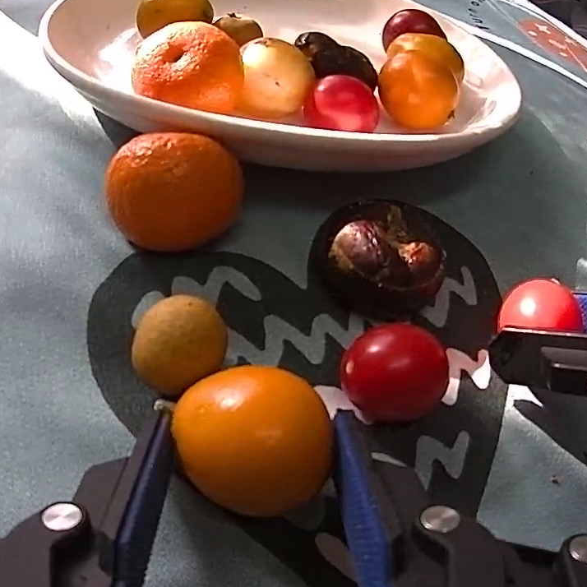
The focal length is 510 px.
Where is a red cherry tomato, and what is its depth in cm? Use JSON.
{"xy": [394, 373], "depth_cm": 12.8}
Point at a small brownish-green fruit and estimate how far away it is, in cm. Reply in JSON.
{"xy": [180, 344], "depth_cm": 13.0}
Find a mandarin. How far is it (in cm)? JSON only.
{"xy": [173, 190], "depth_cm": 15.1}
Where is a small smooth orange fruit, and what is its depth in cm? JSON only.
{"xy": [254, 439], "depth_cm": 10.5}
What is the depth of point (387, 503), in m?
0.085
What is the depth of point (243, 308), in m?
0.161
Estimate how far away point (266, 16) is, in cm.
30.9
